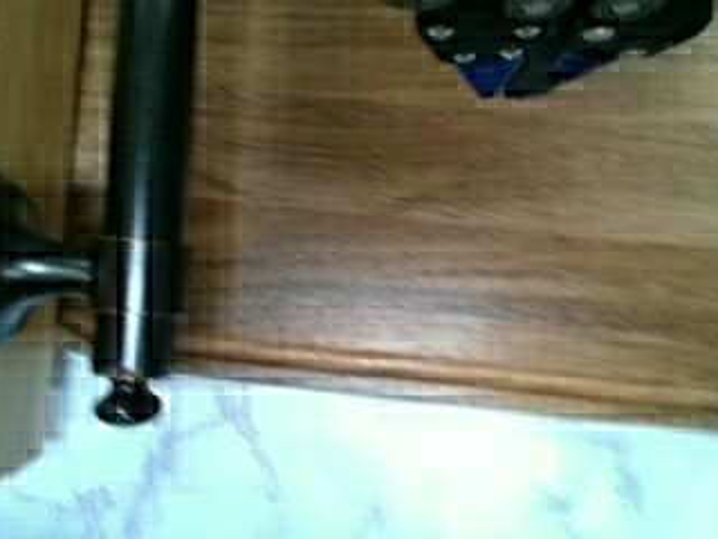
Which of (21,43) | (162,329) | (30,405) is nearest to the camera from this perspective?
(162,329)

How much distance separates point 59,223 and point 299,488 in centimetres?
13.2

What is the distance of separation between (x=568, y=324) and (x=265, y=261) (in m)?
0.113

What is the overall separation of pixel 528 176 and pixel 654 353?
0.257 feet

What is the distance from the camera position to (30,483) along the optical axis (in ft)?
0.885

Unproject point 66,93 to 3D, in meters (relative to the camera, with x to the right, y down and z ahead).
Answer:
(-0.104, -0.062, 0.247)

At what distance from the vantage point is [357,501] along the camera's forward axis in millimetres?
266

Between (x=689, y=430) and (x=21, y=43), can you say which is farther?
(x=689, y=430)

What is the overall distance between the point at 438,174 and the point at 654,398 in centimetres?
11.3

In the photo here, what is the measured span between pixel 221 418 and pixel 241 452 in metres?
0.015

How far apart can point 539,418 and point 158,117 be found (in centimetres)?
17.4

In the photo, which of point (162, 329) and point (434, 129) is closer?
point (162, 329)

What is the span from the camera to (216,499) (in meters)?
0.268

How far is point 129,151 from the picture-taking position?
18.7 centimetres

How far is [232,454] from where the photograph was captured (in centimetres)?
26.8

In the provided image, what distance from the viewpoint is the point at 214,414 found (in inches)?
10.57

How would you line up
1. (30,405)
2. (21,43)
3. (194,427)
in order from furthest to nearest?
1. (194,427)
2. (30,405)
3. (21,43)

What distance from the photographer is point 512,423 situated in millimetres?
264

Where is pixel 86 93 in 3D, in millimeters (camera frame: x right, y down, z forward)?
(-100, -65, 257)

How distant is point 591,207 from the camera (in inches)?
9.90

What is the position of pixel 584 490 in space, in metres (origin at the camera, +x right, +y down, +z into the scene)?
(0.085, 0.084, 0.262)

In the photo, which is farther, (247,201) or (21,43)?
(247,201)

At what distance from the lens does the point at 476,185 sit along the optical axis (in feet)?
0.831
